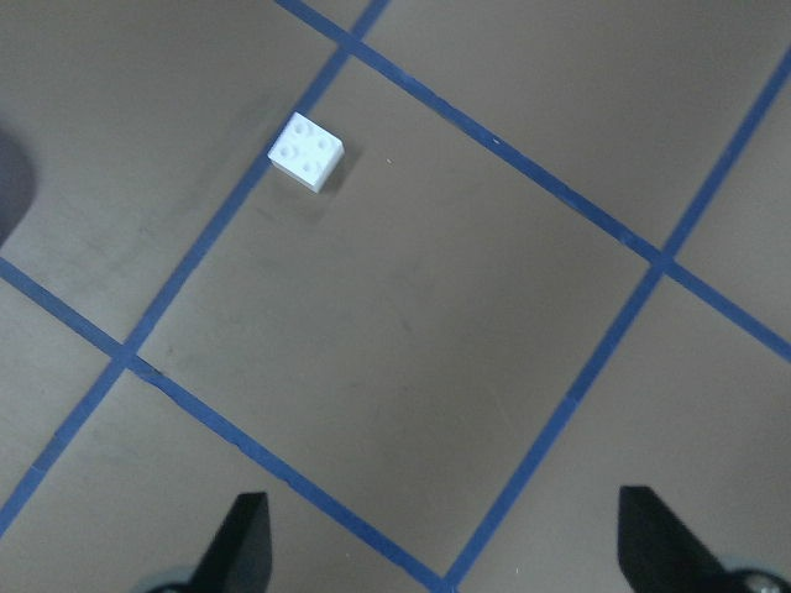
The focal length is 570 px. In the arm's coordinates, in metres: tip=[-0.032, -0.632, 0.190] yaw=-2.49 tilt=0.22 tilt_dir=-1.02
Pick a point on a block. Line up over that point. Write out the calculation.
Block: pixel (305, 151)
Going straight down, the gripper lands at: (413, 431)
Error right in the picture ≈ -0.062 m
Error up in the picture ≈ 0.167 m
Picture right, in the arm's axes = (cos(yaw), sin(yaw)) = (cos(-2.49), sin(-2.49)) = (-0.795, -0.606)
Picture up, in the arm's axes = (-sin(yaw), cos(yaw)) = (0.606, -0.795)
Move = error right · picture right + error up · picture up = -0.062 · (-0.795, -0.606) + 0.167 · (0.606, -0.795) = (0.150, -0.095) m
Target = tip + move = (-0.032, -0.632) + (0.150, -0.095) = (0.118, -0.727) m
Distance to move = √(0.150² + (-0.095)²) = 0.178 m
Lined up already (within 0.02 m)? 0.178 ≥ 0.02, so no
